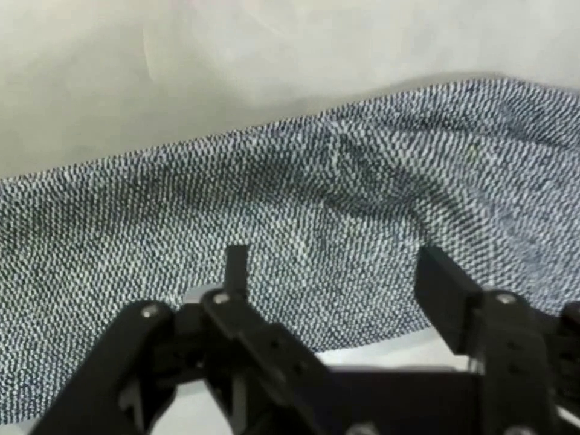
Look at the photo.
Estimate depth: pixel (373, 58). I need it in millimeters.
Close to 267 mm.
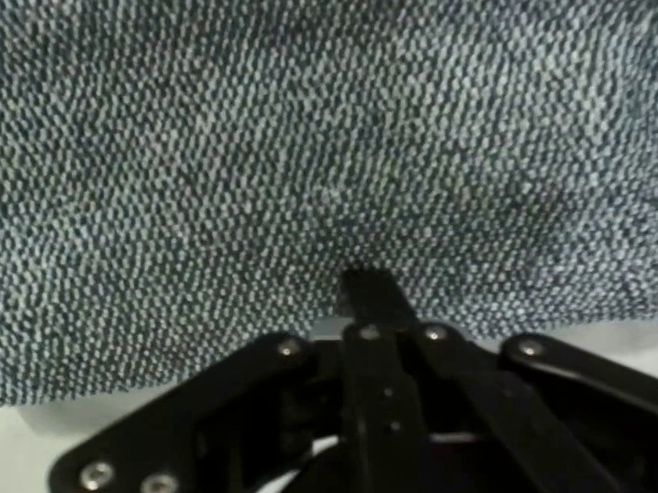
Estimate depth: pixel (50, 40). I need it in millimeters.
Close to 143 mm.
